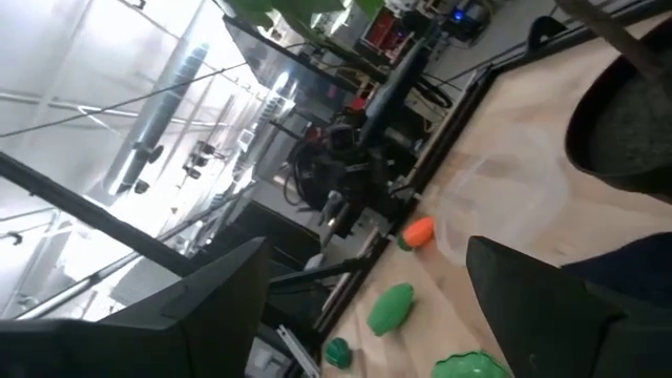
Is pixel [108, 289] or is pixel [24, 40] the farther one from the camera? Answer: pixel [108, 289]
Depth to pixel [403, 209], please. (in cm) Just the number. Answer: 76
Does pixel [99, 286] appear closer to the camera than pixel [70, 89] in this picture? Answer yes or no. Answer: No
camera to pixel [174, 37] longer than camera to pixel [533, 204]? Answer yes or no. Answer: Yes
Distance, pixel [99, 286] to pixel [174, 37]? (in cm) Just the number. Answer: 284
